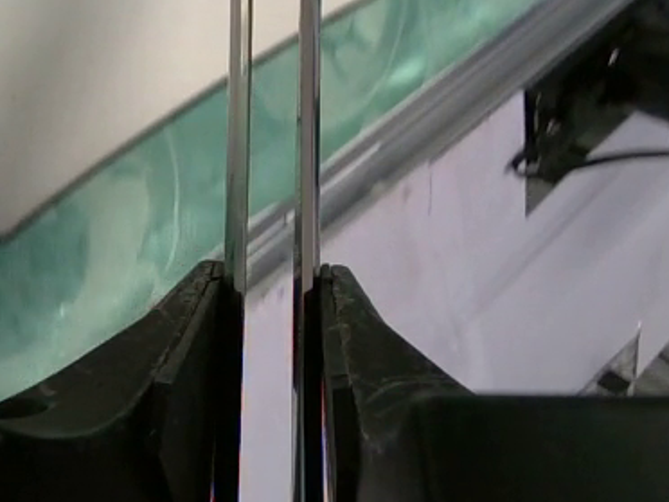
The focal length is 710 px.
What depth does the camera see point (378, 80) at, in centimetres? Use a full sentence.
Along the camera's viewing axis, point (378, 80) is 36.8 cm out.
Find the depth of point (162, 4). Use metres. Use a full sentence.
The z-distance from the camera to point (162, 4) is 0.257 m.
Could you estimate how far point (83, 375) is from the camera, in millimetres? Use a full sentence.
In camera coordinates, point (83, 375) has a depth of 86 mm.
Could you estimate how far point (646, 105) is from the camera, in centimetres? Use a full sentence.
Relative to the camera, point (646, 105) sits at a depth of 50.5 cm.
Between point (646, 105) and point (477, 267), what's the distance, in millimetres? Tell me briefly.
Straight-line distance, point (646, 105) to point (477, 267): 166 mm.
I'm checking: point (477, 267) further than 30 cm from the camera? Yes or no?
yes
